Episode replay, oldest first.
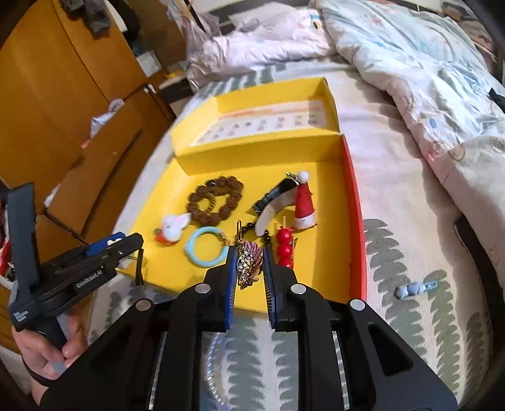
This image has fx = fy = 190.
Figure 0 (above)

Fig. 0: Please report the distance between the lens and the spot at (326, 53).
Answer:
61.1 centimeters.
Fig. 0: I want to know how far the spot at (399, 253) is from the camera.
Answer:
18.0 centimeters.
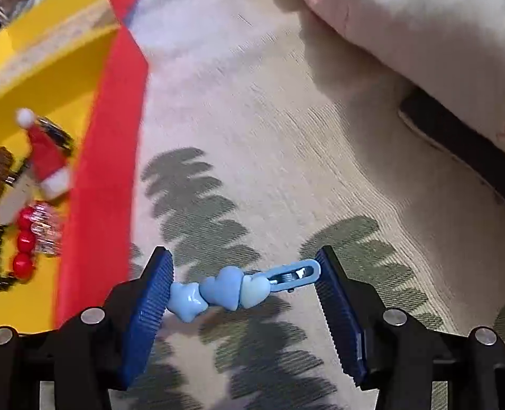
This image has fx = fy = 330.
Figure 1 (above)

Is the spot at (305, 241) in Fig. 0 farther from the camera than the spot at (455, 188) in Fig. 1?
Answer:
Yes.
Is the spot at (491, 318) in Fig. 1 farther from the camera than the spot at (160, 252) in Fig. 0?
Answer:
No.
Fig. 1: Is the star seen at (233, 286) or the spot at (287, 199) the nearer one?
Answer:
The star seen at (233, 286).
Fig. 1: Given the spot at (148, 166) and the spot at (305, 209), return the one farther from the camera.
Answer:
The spot at (148, 166).
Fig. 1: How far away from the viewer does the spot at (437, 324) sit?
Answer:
14.1 centimeters.
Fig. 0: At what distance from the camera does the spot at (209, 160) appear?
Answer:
37.1 centimeters.
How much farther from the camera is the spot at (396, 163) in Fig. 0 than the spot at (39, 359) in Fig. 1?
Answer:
19.1 centimeters.
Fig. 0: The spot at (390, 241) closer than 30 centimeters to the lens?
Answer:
Yes.
